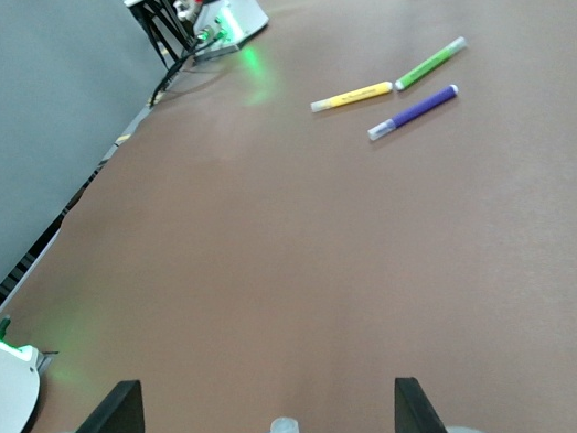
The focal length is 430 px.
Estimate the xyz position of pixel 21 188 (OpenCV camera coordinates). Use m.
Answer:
(-0.720, -0.074, 1.160)

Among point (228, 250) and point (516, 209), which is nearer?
point (516, 209)

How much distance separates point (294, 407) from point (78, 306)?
38.0cm

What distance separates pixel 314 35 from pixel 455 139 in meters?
0.569

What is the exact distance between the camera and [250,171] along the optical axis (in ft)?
2.151

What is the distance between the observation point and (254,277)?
0.488m

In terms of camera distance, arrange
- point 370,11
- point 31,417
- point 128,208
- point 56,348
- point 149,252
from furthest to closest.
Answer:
point 370,11 > point 128,208 > point 149,252 > point 56,348 > point 31,417

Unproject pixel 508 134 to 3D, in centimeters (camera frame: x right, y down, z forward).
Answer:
(24.9, -9.3, 48.0)

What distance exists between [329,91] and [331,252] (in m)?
0.371

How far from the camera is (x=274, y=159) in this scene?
65.4 centimetres

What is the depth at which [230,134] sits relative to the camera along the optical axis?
2.560 ft

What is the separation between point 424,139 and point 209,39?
32.61 inches

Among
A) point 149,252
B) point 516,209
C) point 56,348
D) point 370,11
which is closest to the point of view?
point 516,209

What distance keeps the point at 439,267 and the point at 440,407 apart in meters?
0.130

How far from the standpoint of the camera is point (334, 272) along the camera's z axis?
44.1 centimetres

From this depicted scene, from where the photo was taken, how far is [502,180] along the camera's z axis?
43.6 centimetres

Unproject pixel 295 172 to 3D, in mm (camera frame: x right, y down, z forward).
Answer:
(9, -62, 604)

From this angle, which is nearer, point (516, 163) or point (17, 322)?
point (516, 163)

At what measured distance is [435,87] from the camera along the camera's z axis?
0.610 metres

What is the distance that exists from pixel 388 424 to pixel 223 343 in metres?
0.191

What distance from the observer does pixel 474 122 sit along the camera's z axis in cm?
52.0

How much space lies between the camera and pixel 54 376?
20.03 inches

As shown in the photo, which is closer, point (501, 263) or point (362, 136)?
point (501, 263)
